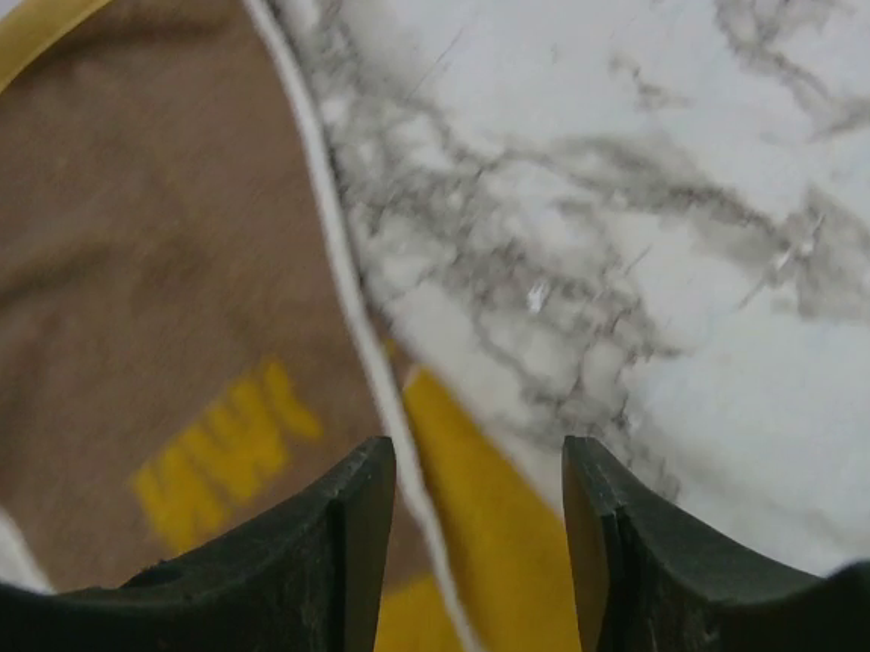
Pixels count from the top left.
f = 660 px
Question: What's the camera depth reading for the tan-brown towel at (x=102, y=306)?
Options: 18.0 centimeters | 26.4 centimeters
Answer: 26.4 centimeters

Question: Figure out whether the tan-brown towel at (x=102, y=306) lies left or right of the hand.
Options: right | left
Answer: left

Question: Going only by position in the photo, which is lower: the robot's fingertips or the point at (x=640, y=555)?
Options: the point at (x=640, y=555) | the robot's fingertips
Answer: the point at (x=640, y=555)

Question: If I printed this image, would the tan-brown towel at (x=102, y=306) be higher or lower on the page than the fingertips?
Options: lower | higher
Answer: higher

